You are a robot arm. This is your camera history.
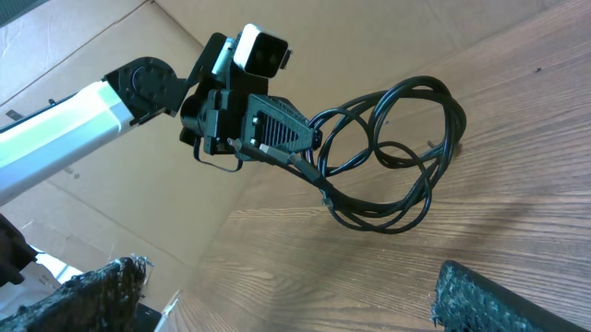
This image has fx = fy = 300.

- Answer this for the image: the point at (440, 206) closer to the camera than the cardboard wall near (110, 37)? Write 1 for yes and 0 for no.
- 1
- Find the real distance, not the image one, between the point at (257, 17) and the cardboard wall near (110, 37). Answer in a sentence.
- Between the point at (257, 17) and the cardboard wall near (110, 37), the distance is 19.5 inches.
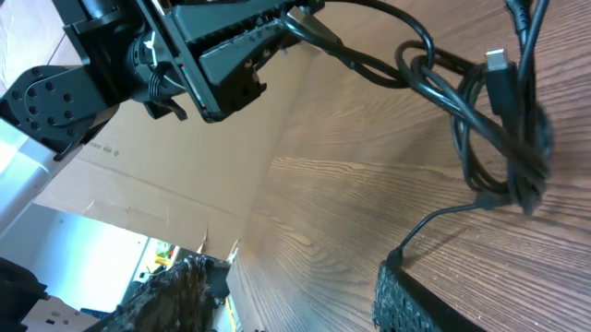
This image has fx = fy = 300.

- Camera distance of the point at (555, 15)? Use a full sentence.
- The distance between the camera and the point at (555, 15) comes out to 11.8 inches.
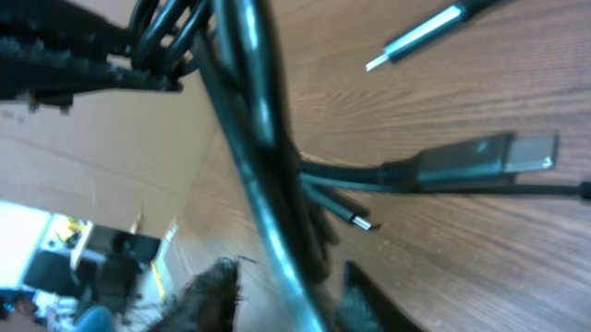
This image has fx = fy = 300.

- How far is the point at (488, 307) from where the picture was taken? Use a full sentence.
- The distance between the camera and the point at (488, 307) comes out to 10.4 inches.
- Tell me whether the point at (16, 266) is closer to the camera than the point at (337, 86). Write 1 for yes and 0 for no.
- 0
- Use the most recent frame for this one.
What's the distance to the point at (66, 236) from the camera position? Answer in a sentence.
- The range from the camera to the point at (66, 236) is 127.9 inches.
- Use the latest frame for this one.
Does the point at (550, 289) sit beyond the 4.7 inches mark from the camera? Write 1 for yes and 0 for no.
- 1
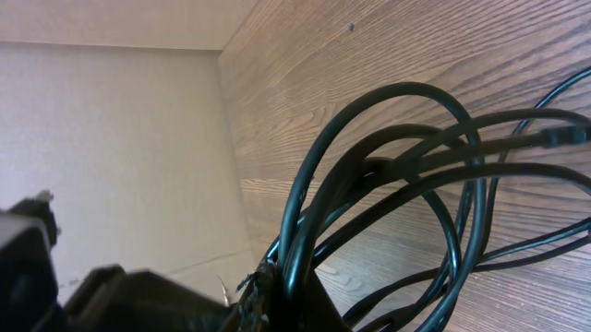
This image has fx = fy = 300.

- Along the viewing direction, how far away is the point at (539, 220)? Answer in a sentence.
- The point at (539, 220) has a depth from the camera of 9.7 inches.
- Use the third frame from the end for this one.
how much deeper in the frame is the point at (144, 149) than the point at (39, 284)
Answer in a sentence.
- The depth gap between the point at (39, 284) and the farther point at (144, 149) is 21.3 inches.
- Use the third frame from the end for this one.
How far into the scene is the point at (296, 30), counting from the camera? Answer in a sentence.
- Seen from the camera, the point at (296, 30) lies at a depth of 6.2 inches.
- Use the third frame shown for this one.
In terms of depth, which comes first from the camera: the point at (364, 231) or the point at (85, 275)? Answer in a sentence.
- Of the point at (364, 231) and the point at (85, 275), nearest the camera position is the point at (364, 231).
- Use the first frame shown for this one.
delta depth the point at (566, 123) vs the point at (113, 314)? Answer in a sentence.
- The point at (566, 123) sits deeper in the scene than the point at (113, 314), by 10.6 inches.
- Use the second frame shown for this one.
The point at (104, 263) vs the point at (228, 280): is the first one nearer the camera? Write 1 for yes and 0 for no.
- 0
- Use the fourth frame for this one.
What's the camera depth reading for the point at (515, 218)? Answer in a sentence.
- The distance between the lens and the point at (515, 218) is 10.4 inches.
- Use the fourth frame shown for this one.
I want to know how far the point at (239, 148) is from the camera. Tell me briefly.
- The point at (239, 148) is at a depth of 34.8 inches.
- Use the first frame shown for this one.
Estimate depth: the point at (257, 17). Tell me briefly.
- The depth of the point at (257, 17) is 32.0 inches.
